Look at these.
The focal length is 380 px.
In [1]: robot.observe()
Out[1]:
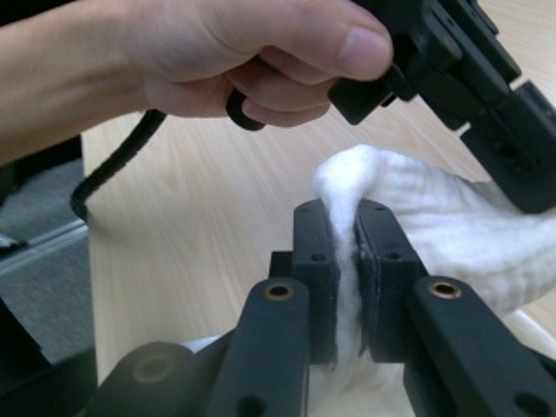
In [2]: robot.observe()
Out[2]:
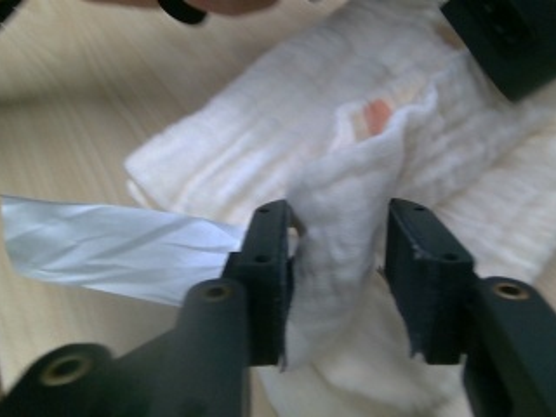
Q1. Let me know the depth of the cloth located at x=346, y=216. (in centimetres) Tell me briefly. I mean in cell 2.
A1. Roughly 9.4 centimetres from the viewpoint.

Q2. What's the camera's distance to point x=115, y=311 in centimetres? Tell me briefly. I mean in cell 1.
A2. Roughly 24.4 centimetres from the viewpoint.

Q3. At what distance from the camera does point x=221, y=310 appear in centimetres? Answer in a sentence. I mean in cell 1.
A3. Its depth is about 22.8 centimetres.

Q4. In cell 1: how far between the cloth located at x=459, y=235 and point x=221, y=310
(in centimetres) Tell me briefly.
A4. ~15.8 centimetres

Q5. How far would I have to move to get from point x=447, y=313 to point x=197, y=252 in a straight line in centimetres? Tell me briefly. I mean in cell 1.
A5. Best guess: 22.1 centimetres.

